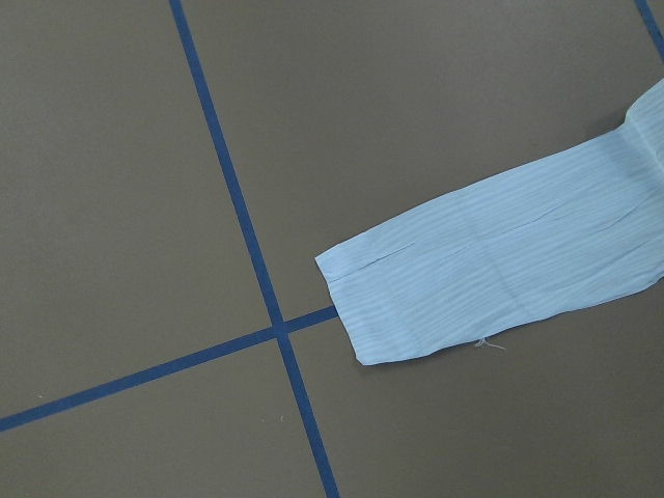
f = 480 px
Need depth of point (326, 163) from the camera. 16.3 inches
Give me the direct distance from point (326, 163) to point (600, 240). 9.4 inches
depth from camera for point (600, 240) 15.8 inches
